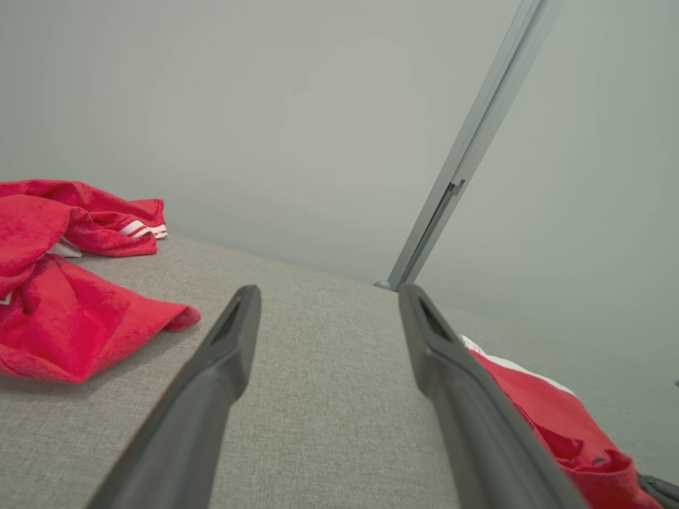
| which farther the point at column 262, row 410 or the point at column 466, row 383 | point at column 262, row 410 |
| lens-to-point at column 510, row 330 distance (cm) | 48.8 |
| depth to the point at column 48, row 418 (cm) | 17.9 |
